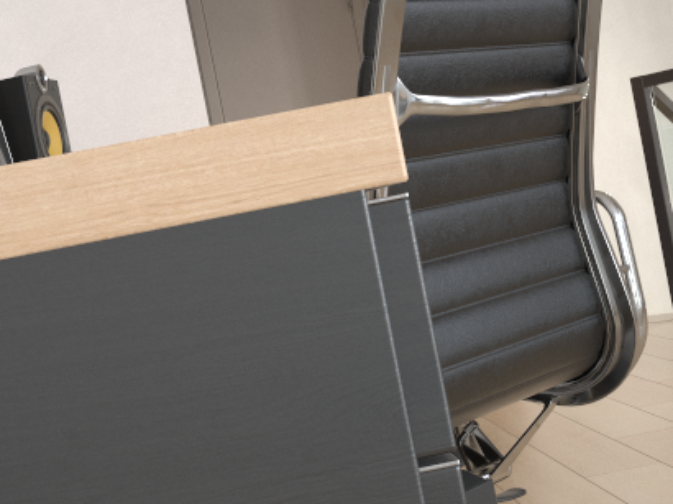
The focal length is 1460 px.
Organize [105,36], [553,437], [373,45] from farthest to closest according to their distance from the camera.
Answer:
[553,437], [105,36], [373,45]

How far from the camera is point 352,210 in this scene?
2.19 ft

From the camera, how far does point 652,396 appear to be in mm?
4247

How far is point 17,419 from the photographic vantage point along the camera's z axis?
2.14ft

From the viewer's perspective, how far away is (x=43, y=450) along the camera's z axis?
65 cm

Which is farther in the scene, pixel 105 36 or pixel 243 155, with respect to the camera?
pixel 105 36

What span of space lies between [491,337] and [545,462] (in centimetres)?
198

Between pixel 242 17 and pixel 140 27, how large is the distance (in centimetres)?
465

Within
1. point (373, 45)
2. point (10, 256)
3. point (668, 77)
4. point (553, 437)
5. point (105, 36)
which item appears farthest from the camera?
point (668, 77)

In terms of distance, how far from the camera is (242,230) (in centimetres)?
66

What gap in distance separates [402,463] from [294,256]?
0.11m

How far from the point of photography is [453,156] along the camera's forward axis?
165 cm

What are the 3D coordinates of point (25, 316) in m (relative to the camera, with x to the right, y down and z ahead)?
(-0.14, 0.03, 0.65)

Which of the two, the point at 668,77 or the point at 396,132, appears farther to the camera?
the point at 668,77

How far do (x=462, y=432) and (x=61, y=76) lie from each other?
1960 millimetres

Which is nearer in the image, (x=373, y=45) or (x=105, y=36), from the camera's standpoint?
(x=373, y=45)

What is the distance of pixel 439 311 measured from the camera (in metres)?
1.62

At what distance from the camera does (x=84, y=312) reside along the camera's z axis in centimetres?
65

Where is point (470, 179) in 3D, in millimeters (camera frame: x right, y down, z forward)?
(153, -83, 1682)

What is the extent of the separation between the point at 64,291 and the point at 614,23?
7.57 metres

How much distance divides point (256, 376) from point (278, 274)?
0.05 metres

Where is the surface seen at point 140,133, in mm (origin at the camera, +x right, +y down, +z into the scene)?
(-494, -297, 3641)

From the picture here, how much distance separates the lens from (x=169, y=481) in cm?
66
